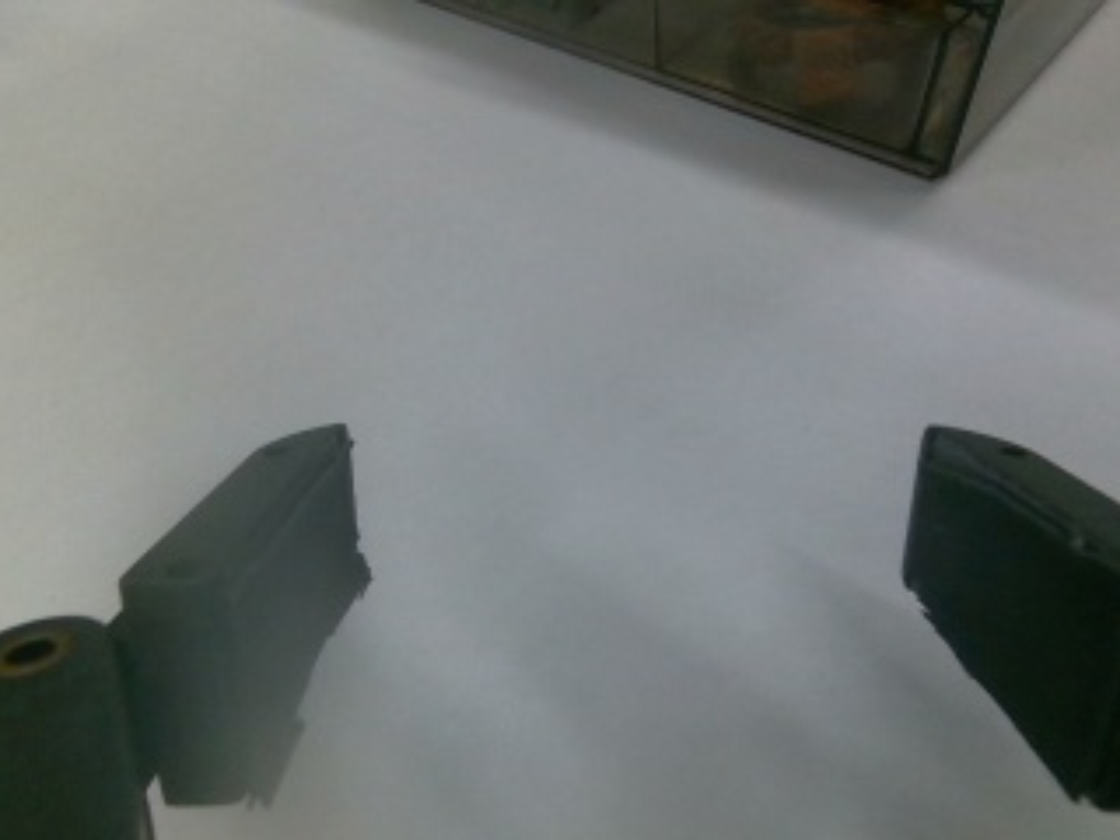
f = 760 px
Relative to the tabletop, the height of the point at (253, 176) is 0.0 cm.
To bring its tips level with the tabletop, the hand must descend 2.1 cm.
